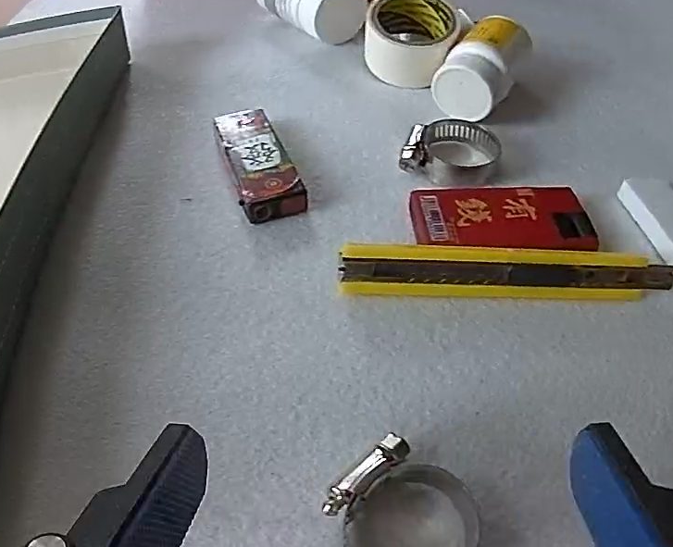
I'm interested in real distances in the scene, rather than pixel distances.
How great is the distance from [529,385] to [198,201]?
0.143m

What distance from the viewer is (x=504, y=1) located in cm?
38.0

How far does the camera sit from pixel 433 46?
25.9 cm

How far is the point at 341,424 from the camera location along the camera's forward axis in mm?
160

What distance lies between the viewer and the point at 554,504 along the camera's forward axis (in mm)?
141

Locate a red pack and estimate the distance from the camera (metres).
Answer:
(501, 217), 0.203 metres

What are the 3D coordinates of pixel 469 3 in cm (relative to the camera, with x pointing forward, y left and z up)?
(37.3, -9.3, 19.7)

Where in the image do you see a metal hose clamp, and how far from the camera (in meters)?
(408, 527), 0.139 meters

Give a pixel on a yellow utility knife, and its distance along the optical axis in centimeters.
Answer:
(496, 274), 18.6 centimeters

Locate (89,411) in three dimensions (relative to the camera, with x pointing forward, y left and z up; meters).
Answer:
(0.161, 0.077, -0.042)

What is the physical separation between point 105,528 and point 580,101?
0.298 metres

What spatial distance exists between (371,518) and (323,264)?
0.302 ft

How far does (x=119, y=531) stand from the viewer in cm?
7.6

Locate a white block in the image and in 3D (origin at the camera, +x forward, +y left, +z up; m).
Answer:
[669,223], at (0.204, -0.135, 0.021)

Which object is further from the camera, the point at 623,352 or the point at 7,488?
the point at 623,352

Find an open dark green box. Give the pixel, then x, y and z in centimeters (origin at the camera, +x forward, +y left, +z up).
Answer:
(33,207), at (19.4, 11.5, 2.5)

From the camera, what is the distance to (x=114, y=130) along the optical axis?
0.853 feet

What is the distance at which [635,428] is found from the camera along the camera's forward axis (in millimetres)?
156

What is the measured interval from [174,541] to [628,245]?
0.648 ft

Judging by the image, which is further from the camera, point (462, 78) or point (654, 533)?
point (462, 78)

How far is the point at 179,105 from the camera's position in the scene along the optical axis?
27.3 cm
